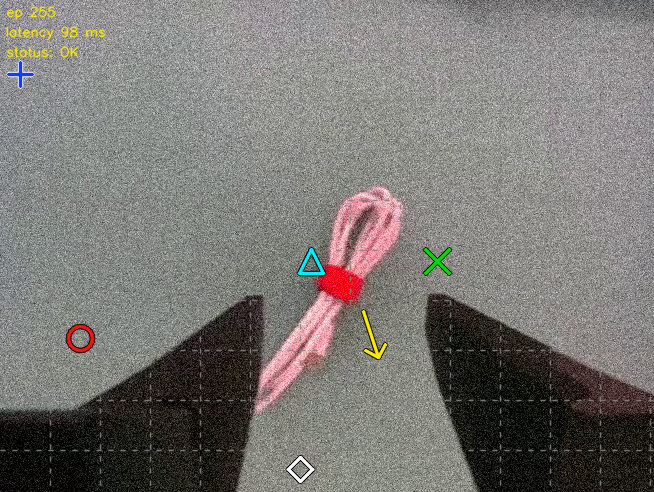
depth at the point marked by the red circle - 24.8 centimetres
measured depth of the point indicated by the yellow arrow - 24.1 centimetres
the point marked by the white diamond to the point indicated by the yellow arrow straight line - 7.3 centimetres
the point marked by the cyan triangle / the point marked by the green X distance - 6.9 centimetres
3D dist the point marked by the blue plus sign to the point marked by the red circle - 16.3 centimetres
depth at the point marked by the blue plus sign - 26.0 centimetres
